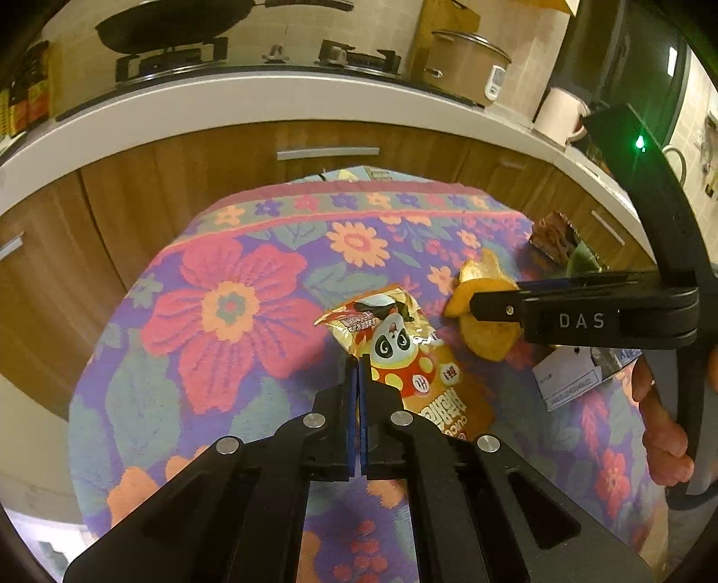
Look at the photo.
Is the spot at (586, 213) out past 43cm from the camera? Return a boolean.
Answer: true
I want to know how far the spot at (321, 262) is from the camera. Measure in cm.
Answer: 20.4cm
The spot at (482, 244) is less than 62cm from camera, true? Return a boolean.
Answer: true
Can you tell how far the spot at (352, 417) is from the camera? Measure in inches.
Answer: 3.4in
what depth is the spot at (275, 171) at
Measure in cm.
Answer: 29.3cm
